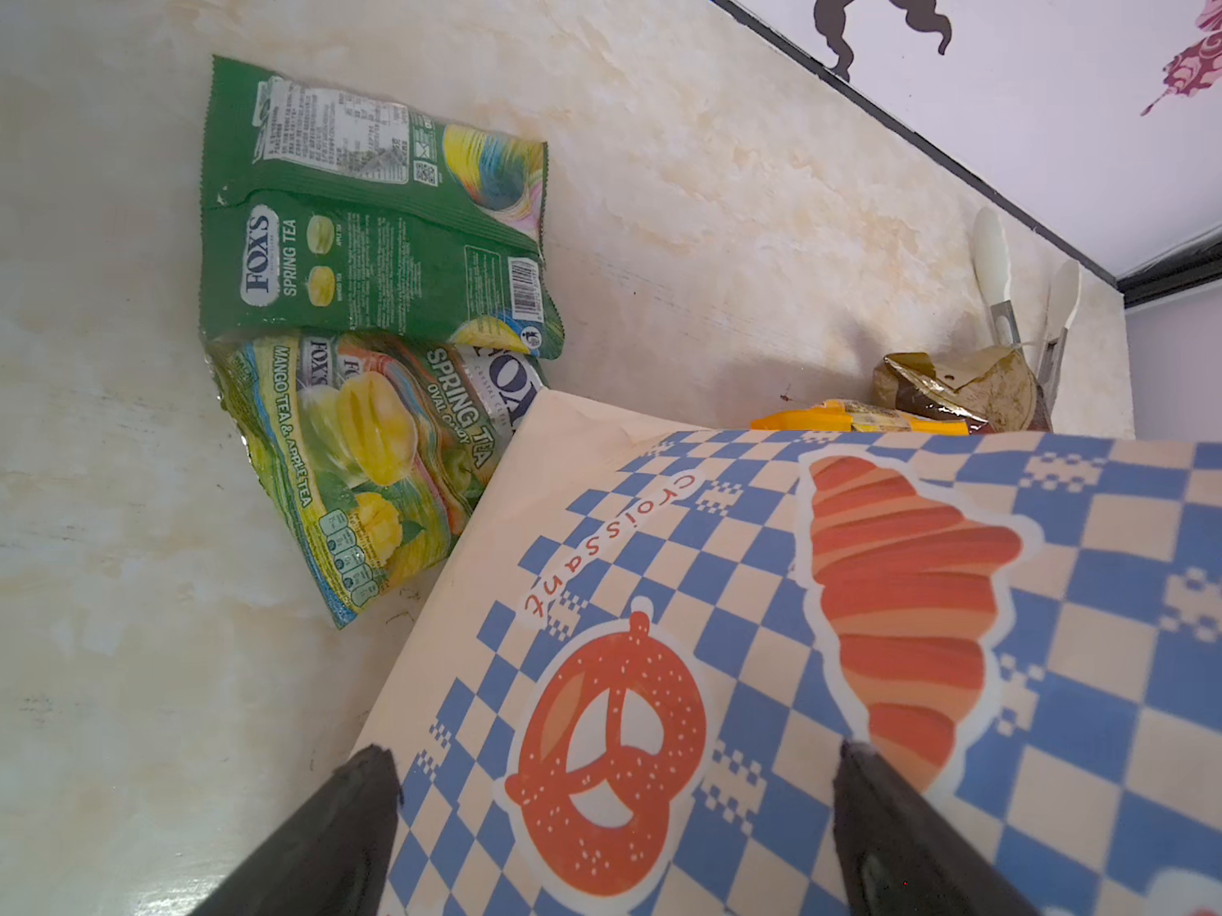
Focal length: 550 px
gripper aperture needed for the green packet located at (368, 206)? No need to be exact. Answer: About 12 cm.
